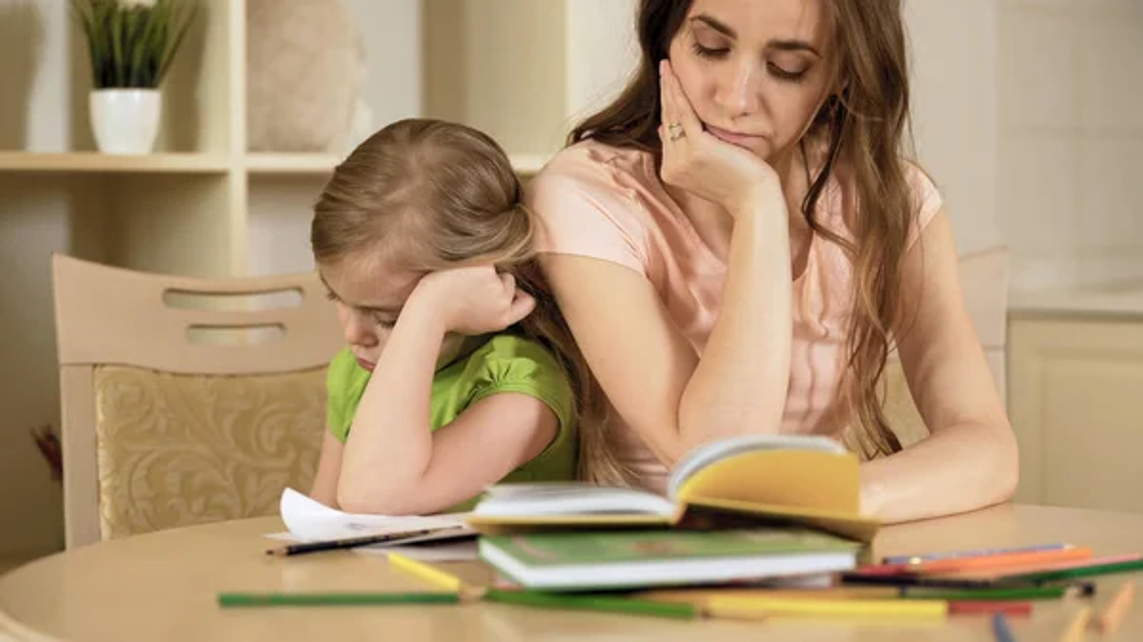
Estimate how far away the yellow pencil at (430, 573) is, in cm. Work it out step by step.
Opposite edges: (386, 555), (482, 597)
Physical size across the line of sight ≈ 7.6 cm
Size in pixels = √((482 − 386)² + (597 − 555)²) = 105 px
Focal length ≈ 2520 px
Depth = focal length × physical size / size in pixels = 2520 × 7.6 / 105 = 182.4 cm
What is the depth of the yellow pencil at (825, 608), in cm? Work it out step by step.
Opposite edges: (702, 607), (948, 607)
Physical size across the line of sight ≈ 16.6 cm
Size in pixels = 948 − 702 = 246 px
Depth = focal length × physical size / size in pixels = 2520 × 16.6 / 246 = 170.0 cm
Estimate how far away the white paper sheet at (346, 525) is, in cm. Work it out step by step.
Opposite edges: (279, 499), (464, 525)
Physical size across the line of sight ≈ 15.3 cm
Size in pixels = √((464 − 279)² + (525 − 499)²) = 187 px
Depth = focal length × physical size / size in pixels = 2520 × 15.3 / 187 = 206.2 cm
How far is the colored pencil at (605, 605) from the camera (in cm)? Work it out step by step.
Opposite edges: (485, 594), (700, 611)
Physical size across the line of sight ≈ 14.6 cm
Size in pixels = √((700 − 485)² + (611 − 594)²) = 216 px
Depth = focal length × physical size / size in pixels = 2520 × 14.6 / 216 = 170.3 cm
